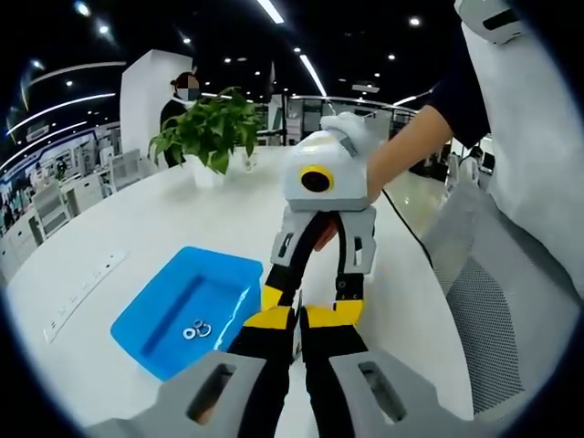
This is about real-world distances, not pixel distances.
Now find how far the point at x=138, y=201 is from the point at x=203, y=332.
around 24.1 in
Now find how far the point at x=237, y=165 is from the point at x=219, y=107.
around 16.6 in
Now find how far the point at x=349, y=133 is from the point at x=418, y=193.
around 158.6 in
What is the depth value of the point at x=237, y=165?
around 36.4 in
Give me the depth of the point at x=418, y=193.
around 130.7 in
